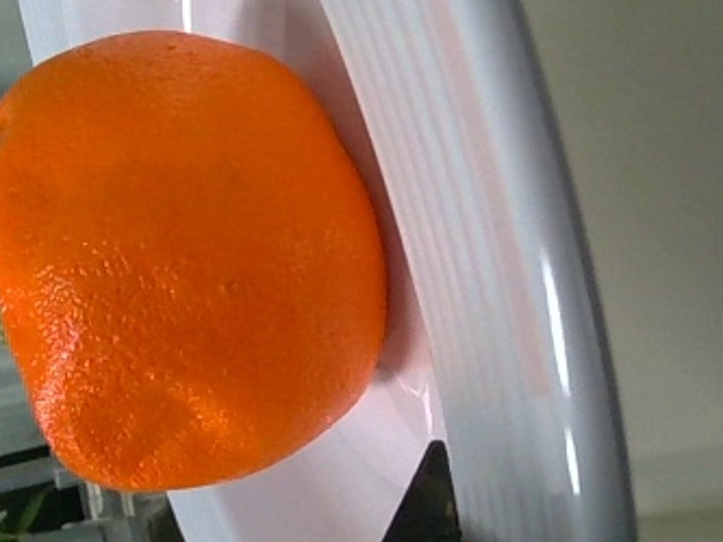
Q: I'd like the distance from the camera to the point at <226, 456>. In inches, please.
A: 5.0 inches
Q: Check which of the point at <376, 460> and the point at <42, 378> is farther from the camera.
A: the point at <376, 460>
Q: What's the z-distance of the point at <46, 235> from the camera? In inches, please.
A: 4.6 inches
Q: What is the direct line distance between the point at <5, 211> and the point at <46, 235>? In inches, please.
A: 0.3 inches
